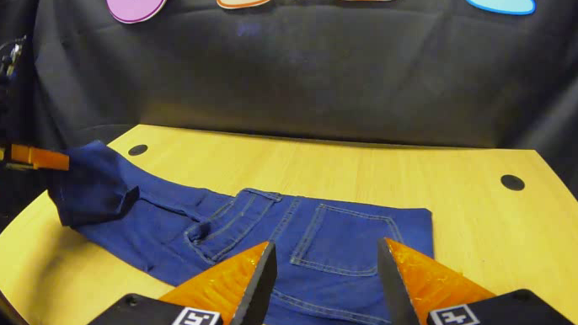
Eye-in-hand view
does the black cloth wall at x=329, y=65 sit closer to the lens than point x=174, y=226 does nope
Judging by depth only, is point x=528, y=9 nearer to the viewer than point x=537, y=66? yep
What distance separates point x=540, y=190 from the camera? 0.349 meters
quick q: point x=142, y=146 under 2 meters from the cam? yep
Find the distance between point x=346, y=321 and the camera. 0.231 meters
I'd like the distance from the camera to point x=548, y=107. 0.397 meters
